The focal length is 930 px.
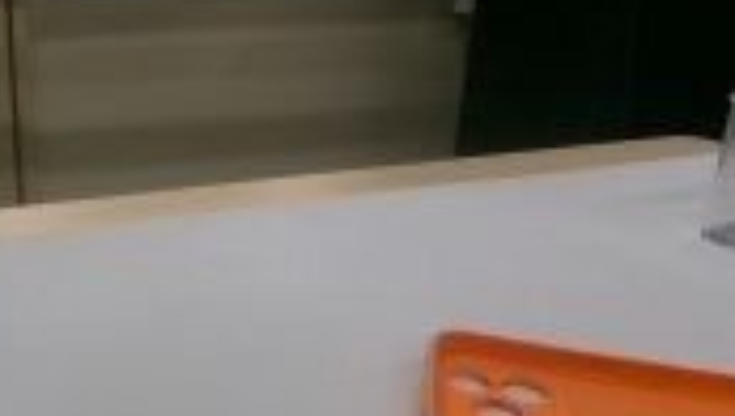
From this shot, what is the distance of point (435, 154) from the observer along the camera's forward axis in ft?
6.705

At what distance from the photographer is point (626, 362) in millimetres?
336

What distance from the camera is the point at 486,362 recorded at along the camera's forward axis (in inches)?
13.29

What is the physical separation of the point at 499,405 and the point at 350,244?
0.154 metres

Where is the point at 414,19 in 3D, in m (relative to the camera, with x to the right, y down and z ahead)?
(0.081, -0.363, 1.887)

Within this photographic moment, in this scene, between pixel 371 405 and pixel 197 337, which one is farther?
pixel 197 337

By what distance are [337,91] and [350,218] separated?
4.514 feet

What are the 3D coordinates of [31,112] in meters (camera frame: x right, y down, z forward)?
(-0.557, -0.160, 1.495)

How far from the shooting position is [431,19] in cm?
191.2

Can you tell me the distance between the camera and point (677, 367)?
1.103ft

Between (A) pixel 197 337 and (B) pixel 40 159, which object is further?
(B) pixel 40 159

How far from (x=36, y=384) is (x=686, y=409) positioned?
0.222 metres

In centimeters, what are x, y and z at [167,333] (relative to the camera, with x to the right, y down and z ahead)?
(-7.7, 4.8, 34.5)

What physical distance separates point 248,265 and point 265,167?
55.18 inches

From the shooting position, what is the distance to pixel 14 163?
1499 mm

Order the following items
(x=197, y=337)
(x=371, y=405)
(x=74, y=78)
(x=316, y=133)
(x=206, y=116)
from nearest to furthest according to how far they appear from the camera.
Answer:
(x=371, y=405) → (x=197, y=337) → (x=74, y=78) → (x=206, y=116) → (x=316, y=133)

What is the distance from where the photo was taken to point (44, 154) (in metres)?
1.532

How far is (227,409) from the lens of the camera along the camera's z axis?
0.986ft

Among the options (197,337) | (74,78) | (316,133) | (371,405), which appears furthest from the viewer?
(316,133)

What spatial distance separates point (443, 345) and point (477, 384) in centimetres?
2.1

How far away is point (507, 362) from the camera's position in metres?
0.340

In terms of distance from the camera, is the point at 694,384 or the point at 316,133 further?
the point at 316,133

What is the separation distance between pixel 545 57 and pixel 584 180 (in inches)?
40.98
